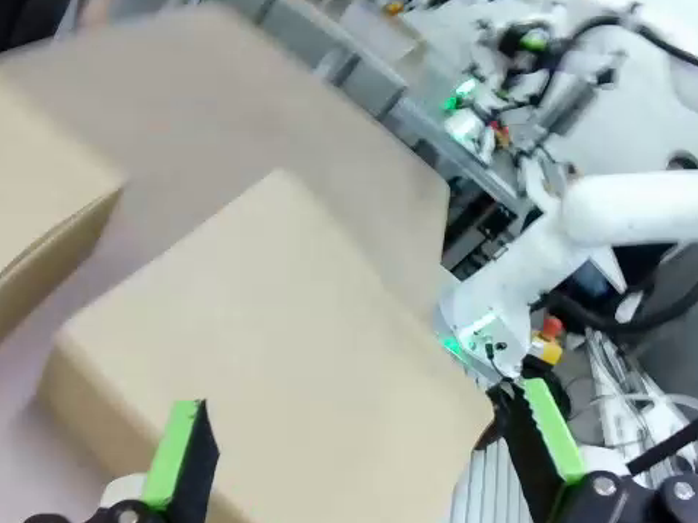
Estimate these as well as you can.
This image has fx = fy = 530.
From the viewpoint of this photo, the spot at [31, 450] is 27.0 cm away.
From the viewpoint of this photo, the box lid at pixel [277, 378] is 33.1 cm away.
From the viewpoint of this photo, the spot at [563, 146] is 314.9 cm away.
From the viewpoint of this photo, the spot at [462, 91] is 209.3 cm away.
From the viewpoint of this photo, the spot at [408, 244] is 75.2 cm away.
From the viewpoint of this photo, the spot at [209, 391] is 28.9 cm away.
